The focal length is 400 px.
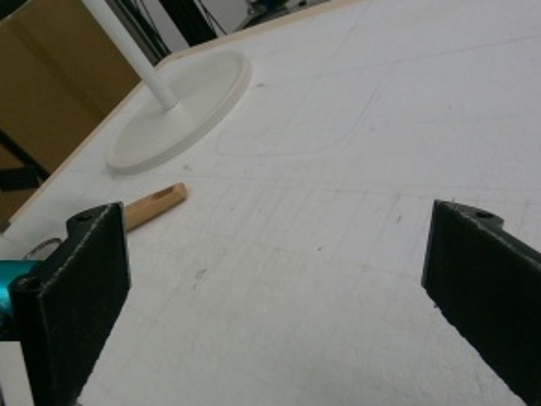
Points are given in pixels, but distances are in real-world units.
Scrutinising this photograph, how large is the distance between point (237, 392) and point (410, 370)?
0.08 metres

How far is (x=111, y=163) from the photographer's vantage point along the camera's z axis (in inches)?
17.88

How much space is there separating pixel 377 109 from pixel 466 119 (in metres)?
0.06

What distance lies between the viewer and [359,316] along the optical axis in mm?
186

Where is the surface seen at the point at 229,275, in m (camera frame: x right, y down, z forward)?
(-0.025, 0.045, 0.246)

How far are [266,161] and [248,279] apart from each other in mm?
109

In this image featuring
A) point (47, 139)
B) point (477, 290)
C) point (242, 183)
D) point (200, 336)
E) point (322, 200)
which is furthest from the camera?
point (47, 139)

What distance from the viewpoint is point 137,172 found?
42.3cm

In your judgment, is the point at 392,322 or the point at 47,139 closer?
the point at 392,322

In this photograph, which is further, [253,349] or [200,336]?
[200,336]

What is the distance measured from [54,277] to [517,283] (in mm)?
80

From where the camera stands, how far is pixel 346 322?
188mm

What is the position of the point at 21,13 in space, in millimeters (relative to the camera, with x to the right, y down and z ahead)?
(-1049, -799, 1601)

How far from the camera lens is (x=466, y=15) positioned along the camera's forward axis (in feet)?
1.02

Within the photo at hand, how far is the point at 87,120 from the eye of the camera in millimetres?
1825

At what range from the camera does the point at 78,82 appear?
1.77 meters

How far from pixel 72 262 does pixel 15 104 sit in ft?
6.32

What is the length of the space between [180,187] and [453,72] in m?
0.21

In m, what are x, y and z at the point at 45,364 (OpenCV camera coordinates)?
(-0.037, 0.026, 0.062)

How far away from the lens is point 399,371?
0.531 feet

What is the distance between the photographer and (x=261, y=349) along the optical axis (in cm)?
19.9

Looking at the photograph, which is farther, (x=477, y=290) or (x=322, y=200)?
(x=322, y=200)

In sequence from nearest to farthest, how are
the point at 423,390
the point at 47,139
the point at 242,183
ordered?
the point at 423,390 < the point at 242,183 < the point at 47,139
